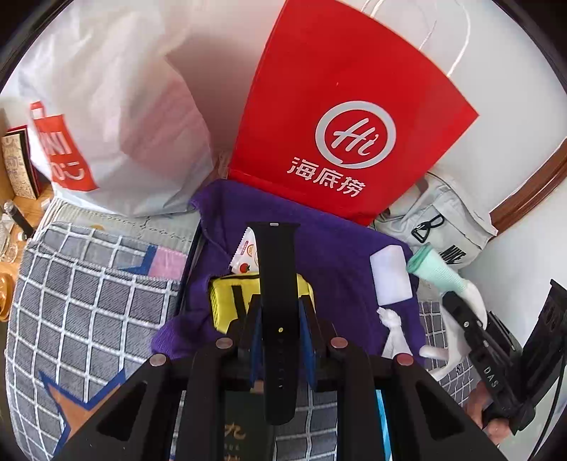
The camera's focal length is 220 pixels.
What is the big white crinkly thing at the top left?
A plastic bag
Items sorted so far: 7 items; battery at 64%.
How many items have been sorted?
7 items
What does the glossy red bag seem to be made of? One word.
Paper
Tell me the distance between the spot at pixel (319, 162) and the spot near (276, 284). Use cm. No need to be exact.
17 centimetres
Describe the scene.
A cluttered surface is covered with a patterned cloth, with a purple fabric item holding several small things in the middle. A red bag with a white logo and a white plastic bag sit behind it. Black gripper parts reach in from the bottom and a black mechanical part is at the right.
